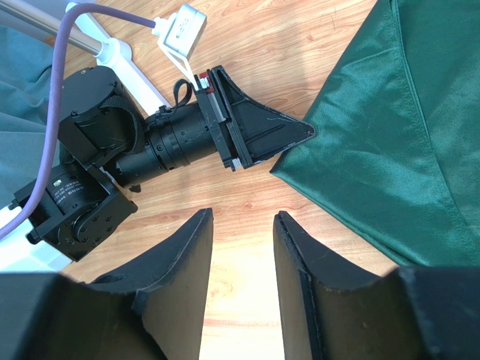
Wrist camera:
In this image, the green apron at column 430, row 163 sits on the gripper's right.
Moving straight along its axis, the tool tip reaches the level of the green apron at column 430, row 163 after 12.0 cm.
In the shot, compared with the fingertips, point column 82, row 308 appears lower.
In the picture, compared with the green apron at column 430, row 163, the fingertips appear lower.
